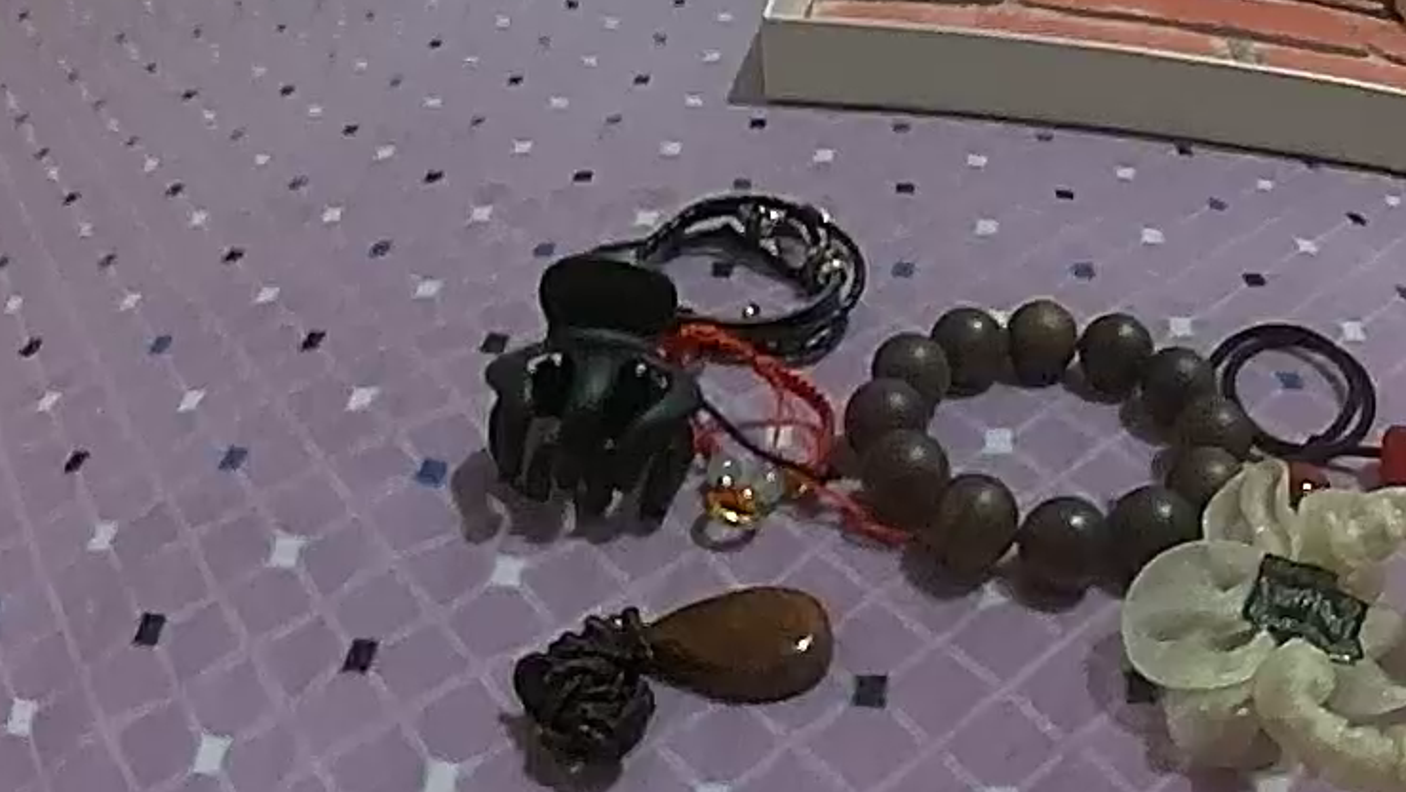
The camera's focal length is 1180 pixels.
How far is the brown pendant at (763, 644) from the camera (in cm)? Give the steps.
Real size ≈ 3.7 cm
Edge pixels: (647, 644), (832, 644)
Size in the image = 832 − 647 = 185 px
Distance = focal length × real size / size in the image = 1180 × 3.7 / 185 = 23.6 cm
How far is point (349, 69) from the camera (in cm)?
48.3
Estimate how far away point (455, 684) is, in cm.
22.6
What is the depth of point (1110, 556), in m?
0.24
